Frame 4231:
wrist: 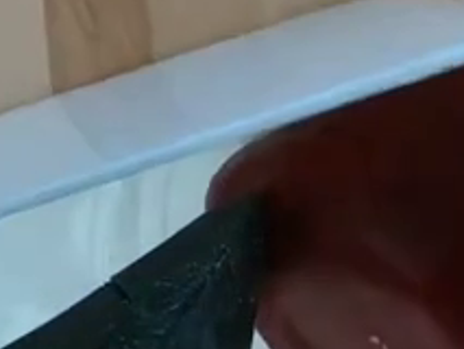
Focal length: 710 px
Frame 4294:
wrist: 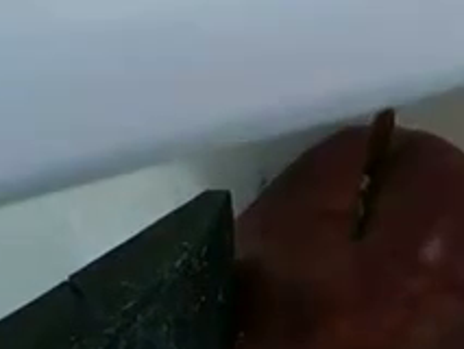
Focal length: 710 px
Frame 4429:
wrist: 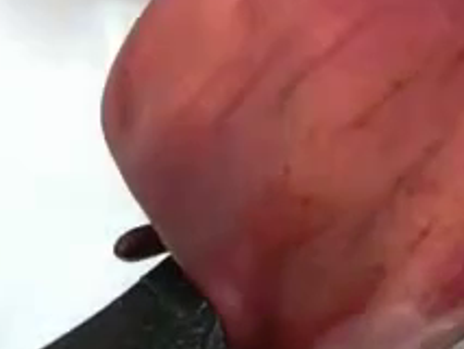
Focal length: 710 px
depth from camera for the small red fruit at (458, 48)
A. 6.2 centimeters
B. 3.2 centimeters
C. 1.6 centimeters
A
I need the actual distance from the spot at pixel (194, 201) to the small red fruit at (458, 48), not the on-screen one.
3.1 centimeters
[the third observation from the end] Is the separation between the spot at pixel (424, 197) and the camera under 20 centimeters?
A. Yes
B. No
A
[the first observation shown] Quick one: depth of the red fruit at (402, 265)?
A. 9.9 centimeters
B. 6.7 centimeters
A
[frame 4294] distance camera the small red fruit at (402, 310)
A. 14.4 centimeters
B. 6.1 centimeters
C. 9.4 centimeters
C
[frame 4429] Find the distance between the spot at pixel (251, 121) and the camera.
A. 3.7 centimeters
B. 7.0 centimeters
B
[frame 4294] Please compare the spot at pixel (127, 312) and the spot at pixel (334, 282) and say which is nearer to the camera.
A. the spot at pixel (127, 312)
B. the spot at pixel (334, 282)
A
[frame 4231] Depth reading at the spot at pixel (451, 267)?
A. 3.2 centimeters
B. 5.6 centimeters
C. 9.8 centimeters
C
